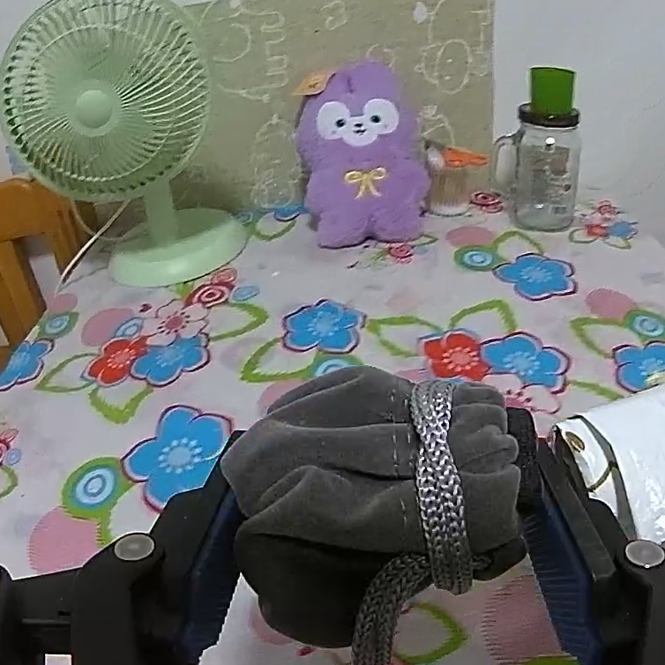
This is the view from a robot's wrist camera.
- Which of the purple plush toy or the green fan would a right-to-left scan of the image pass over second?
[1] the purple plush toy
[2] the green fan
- 2
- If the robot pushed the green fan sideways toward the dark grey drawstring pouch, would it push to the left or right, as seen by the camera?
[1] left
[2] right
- 2
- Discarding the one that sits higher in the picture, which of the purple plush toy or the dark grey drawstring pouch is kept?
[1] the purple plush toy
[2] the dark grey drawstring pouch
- 2
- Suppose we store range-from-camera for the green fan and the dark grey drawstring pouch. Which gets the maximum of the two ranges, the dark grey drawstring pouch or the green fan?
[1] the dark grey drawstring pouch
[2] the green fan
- 2
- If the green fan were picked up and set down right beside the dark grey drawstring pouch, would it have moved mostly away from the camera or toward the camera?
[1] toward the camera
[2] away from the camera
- 1
